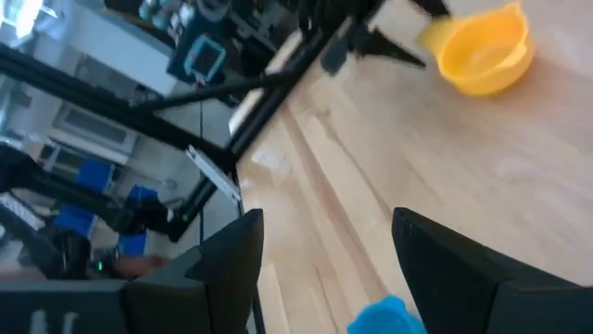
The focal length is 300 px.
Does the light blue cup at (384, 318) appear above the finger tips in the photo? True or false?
False.
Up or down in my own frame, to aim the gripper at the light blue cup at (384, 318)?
Move down.
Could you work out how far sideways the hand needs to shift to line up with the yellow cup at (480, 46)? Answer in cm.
It's 16.6 cm to the right.
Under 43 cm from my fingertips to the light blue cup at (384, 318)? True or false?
true
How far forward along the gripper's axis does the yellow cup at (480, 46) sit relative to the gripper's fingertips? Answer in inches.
About 8.5 in, forward only.
